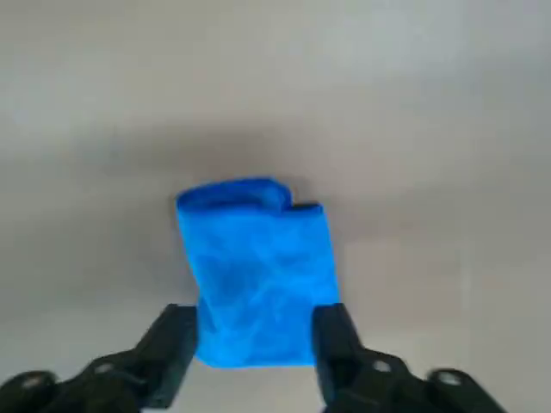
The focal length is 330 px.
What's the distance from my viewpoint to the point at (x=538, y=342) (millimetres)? Maybe 314 mm.
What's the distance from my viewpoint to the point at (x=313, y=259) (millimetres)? Maybe 246 mm.
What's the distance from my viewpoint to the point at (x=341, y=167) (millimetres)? Maybe 253 mm.
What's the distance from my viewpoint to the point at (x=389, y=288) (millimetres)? Maybe 289 mm.
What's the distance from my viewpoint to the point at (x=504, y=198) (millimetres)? Maybe 267 mm.
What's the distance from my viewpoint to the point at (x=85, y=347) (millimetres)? Maybe 296 mm.
